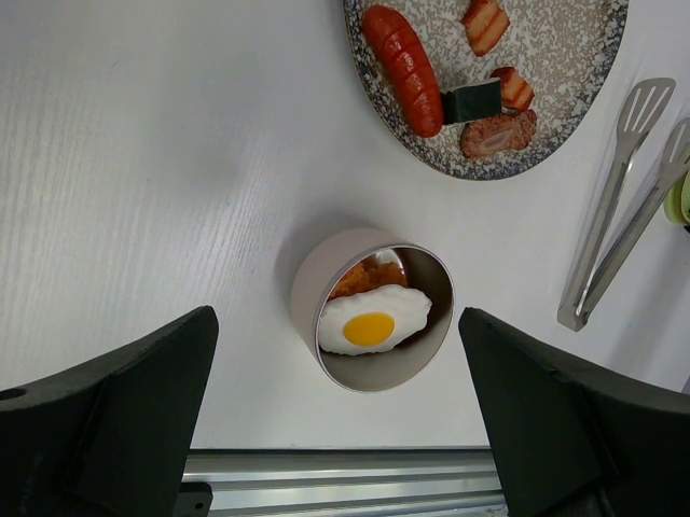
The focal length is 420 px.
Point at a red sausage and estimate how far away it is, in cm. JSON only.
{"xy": [396, 45], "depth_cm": 27.0}
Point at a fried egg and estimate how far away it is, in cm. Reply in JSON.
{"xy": [370, 322], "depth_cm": 31.1}
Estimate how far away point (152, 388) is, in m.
0.098
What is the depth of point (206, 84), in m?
0.261
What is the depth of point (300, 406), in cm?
36.7
